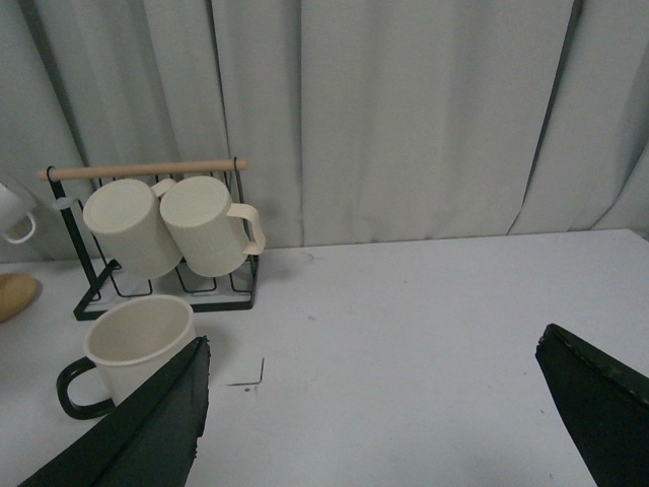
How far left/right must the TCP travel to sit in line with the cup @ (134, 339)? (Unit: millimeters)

Left: 200 millimeters

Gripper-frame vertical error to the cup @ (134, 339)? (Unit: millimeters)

Down: 211 millimeters

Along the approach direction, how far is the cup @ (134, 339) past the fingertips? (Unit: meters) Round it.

0.23 meters

